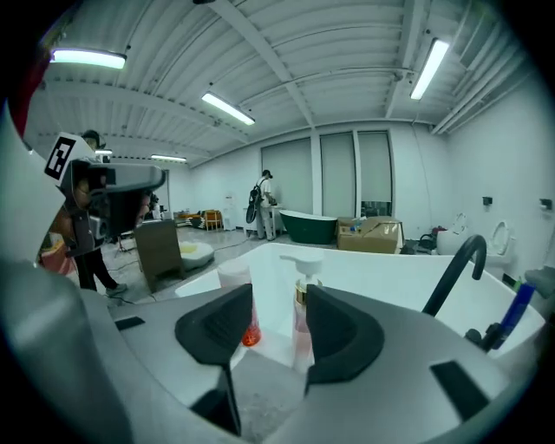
Operator: Looking at this photo, what's the depth of the point at x=270, y=108? (Unit: centimeters) Roughly is fine. Leave out the unit.
Robot: 242
Operator: Estimate how far the point at x=270, y=108 lies from the point at x=288, y=114 in the physical scene. (Unit: centimeters) Roughly is fine. Leave out the unit.
Robot: 46
Operator: Could you estimate how far the point at x=301, y=182 is from the camera? (Unit: centimeters) Roughly is fine. Leave out the unit.
Robot: 351
Operator: Estimate the depth separation of the point at x=277, y=142 relative to the point at x=317, y=148. (Unit: centimeters) Roughly is fine. Leave out the unit.
Robot: 53
Operator: Give me the difference in range between the point at x=362, y=202 and the point at x=171, y=224, the first being farther. (Unit: centimeters) Roughly is fine. Leave out the unit.
Robot: 156
Operator: the depth at the point at x=288, y=114? (Unit: centimeters) Roughly is fine. Leave out the unit.
Robot: 264
